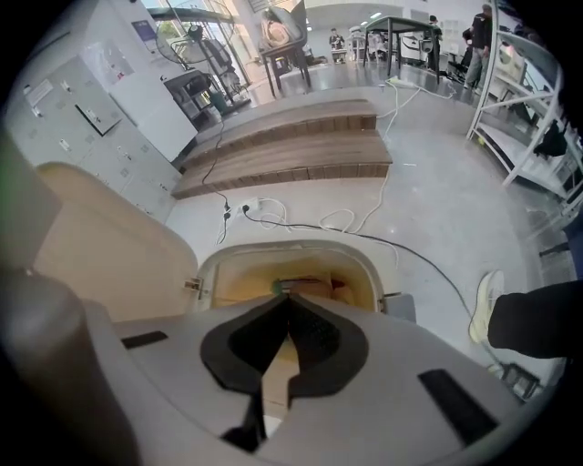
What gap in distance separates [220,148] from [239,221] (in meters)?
0.730

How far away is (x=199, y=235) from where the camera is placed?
0.814 meters

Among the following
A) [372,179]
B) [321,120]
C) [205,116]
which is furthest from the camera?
[205,116]

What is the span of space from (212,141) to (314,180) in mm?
1125

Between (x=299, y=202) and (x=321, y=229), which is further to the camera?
(x=299, y=202)

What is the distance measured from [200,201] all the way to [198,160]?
1.595ft

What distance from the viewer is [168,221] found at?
105.8 cm

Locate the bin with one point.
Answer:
[364,272]

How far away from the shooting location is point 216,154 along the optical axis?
3.405 feet

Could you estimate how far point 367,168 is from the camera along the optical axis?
1.954 ft

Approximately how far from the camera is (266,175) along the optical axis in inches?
30.28

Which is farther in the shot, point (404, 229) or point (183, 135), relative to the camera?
point (183, 135)

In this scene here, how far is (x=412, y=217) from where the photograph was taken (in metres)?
0.486

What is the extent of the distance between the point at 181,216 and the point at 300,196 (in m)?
1.047

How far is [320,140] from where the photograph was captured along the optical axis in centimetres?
74.0

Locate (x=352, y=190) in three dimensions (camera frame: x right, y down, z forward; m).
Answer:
(0.303, -0.178, 0.637)

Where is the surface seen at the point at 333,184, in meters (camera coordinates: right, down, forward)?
(0.224, -0.221, 0.687)

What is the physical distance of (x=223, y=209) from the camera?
850 millimetres
